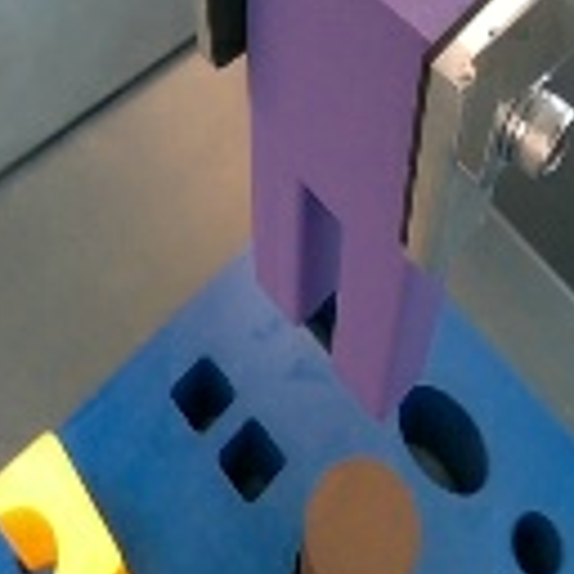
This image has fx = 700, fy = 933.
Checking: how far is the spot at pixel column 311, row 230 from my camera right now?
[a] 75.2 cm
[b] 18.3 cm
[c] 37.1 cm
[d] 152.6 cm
b
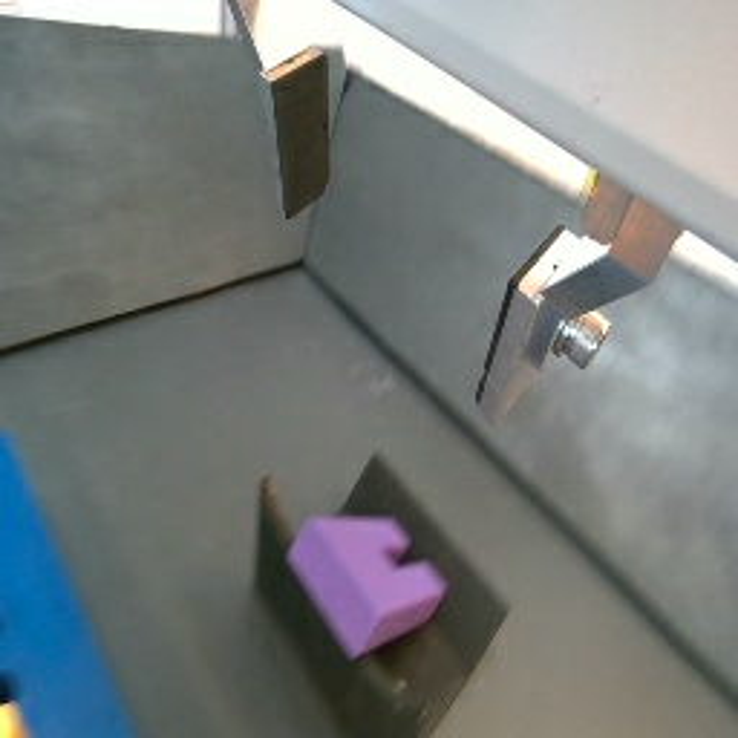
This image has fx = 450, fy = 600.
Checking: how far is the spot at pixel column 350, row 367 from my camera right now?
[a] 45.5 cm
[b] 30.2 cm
a
